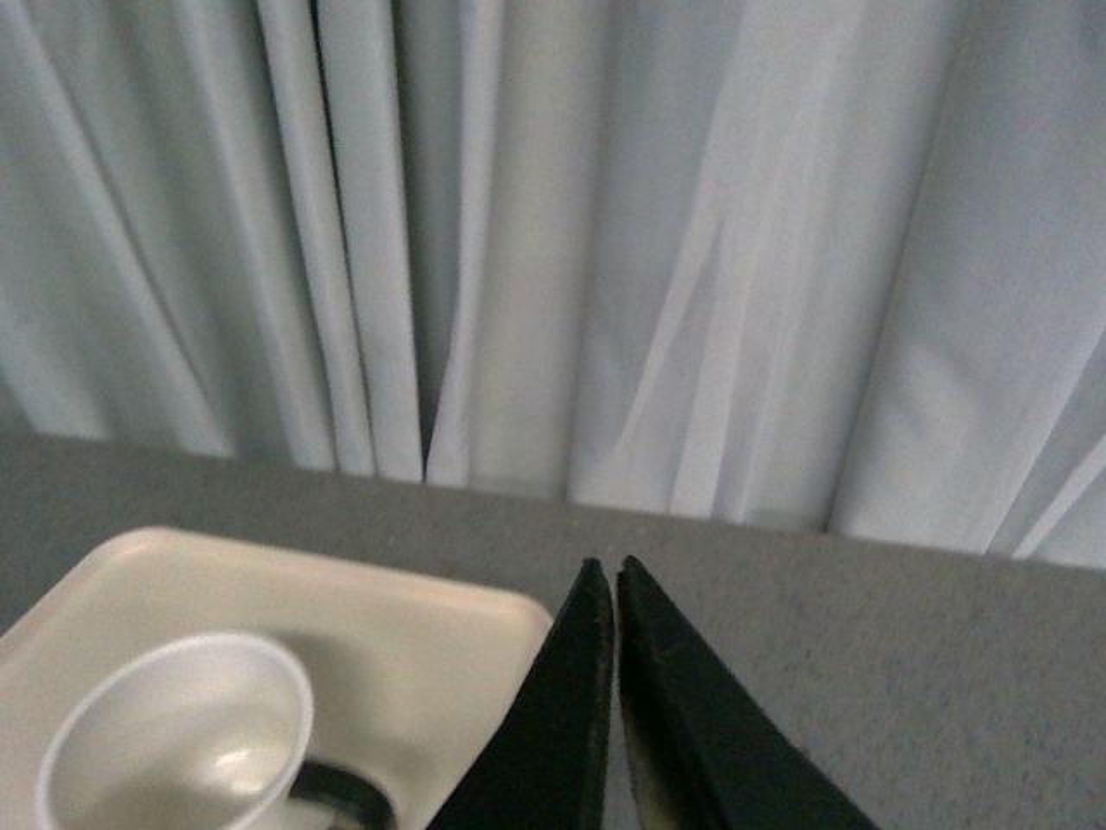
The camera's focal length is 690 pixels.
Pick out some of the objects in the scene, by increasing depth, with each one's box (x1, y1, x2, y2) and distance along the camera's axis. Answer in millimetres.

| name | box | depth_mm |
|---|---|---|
| black curved object | [290, 759, 396, 830] | 258 |
| white cup | [35, 633, 391, 830] | 320 |
| beige plastic tray | [0, 529, 551, 830] | 392 |
| white curtain | [0, 0, 1106, 565] | 395 |

